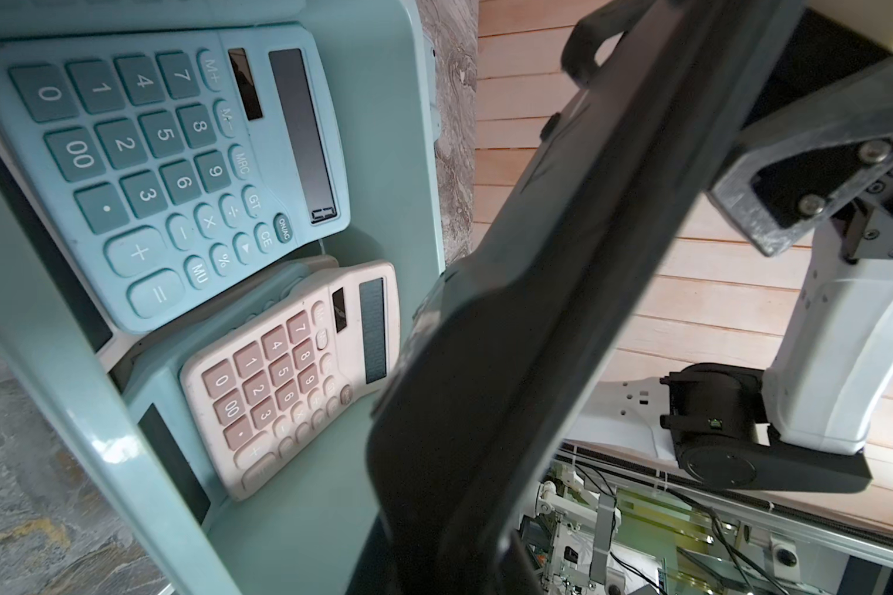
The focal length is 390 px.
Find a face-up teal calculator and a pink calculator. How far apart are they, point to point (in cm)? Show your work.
Face-up teal calculator: at (173, 139), depth ≈ 18.4 cm
Pink calculator: at (280, 377), depth ≈ 24.1 cm
Gap across the image ≈ 12.2 cm
Depth gap = 24.1 − 18.4 = 5.7 cm
Total distance = √(gap across the image² + depth gap²) = √(12.2² + 5.7²) = 13.5 cm
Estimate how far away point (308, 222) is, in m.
0.257
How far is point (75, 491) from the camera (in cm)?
22.0
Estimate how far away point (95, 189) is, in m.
0.162
